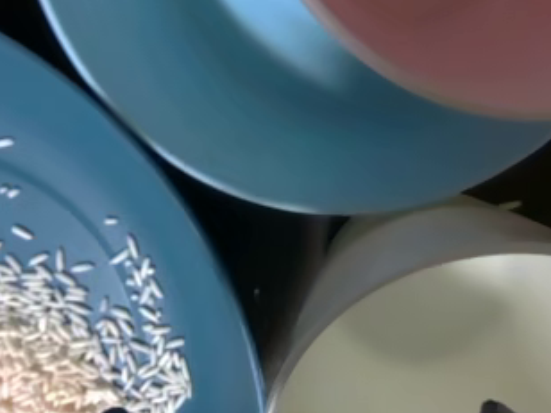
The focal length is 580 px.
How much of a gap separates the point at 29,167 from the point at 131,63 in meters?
0.061

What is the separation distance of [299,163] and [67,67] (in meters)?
0.073

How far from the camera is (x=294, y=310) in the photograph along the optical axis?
0.174 metres

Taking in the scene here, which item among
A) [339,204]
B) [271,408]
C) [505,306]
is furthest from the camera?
[505,306]

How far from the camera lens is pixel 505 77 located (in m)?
0.076

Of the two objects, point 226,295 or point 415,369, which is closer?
point 226,295

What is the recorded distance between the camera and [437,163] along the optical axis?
5.17 inches

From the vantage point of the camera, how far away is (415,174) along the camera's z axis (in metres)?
0.130

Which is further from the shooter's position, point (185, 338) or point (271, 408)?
point (185, 338)

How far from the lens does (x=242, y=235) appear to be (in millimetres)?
170

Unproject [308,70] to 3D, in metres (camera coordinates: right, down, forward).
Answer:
(0.009, -0.036, 0.157)

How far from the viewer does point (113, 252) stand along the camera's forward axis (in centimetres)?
17.0

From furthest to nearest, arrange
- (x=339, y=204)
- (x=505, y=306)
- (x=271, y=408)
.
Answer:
(x=505, y=306) > (x=339, y=204) > (x=271, y=408)

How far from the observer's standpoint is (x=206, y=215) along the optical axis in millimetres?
169

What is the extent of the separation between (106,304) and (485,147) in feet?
0.378

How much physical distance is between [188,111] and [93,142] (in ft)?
0.092

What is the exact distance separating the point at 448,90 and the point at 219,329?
3.76 inches

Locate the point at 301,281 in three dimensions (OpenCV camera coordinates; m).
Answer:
(0.008, 0.023, 0.172)

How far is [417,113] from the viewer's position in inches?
5.88

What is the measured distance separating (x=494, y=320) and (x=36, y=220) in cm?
13.5

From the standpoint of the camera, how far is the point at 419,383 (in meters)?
0.163

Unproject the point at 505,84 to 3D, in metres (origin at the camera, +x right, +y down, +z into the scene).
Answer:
(0.030, -0.016, 0.075)
